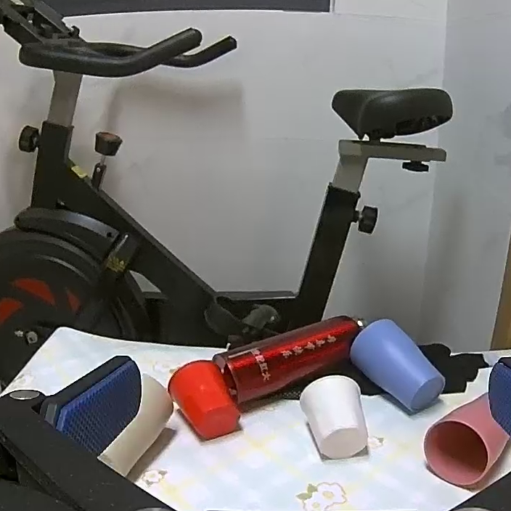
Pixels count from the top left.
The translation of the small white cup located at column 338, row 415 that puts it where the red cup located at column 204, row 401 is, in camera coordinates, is 130 mm left, 7 mm up and 16 mm forward.
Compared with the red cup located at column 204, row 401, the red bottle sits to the right in the photo.
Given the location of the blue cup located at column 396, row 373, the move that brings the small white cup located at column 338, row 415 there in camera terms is 66 mm right, 18 mm up and 82 mm forward.
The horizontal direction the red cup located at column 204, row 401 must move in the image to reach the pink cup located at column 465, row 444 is right.
